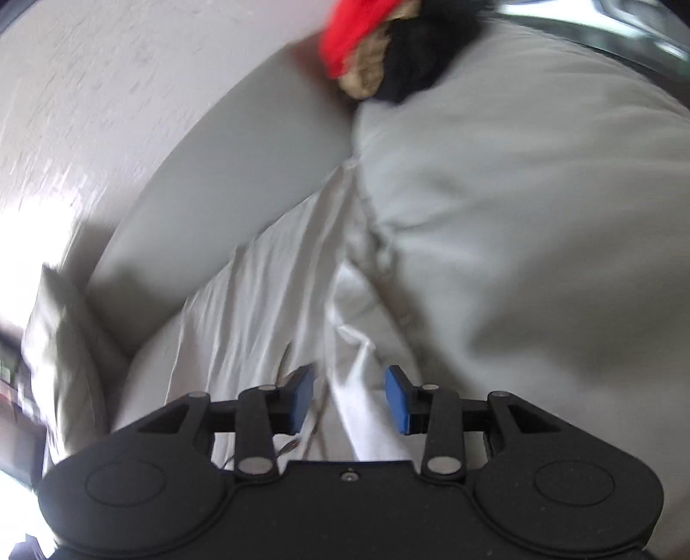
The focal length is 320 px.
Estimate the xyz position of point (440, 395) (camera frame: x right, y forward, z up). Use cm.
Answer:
(2.6, 8.8, -2.8)

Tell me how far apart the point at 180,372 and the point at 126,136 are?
1.841 ft

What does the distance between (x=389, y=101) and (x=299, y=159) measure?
0.200 m

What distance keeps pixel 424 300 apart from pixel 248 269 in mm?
374

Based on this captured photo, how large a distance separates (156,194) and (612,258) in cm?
72.1

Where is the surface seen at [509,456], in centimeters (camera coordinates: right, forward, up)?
(3.2, 5.4, -3.2)

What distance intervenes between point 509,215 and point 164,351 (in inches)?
27.43

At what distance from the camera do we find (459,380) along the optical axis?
7.41 inches

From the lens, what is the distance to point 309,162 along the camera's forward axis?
48.8cm

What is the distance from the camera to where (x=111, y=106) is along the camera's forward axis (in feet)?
1.518

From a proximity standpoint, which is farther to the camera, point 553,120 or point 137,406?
point 137,406

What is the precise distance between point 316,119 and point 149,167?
0.457 metres

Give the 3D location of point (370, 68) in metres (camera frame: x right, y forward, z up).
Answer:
(0.022, 0.321, 0.286)

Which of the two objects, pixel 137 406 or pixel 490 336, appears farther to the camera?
pixel 137 406

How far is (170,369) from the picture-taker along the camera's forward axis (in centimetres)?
55.6

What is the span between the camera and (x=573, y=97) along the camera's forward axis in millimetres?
167

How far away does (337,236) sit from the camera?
16.34 inches

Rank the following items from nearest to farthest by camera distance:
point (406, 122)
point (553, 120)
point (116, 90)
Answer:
point (553, 120)
point (406, 122)
point (116, 90)

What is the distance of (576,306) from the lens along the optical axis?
13.7 cm

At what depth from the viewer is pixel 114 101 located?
45.7 cm

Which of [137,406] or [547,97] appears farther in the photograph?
[137,406]

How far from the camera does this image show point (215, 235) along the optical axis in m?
0.579

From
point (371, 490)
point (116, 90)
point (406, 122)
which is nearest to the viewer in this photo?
point (371, 490)
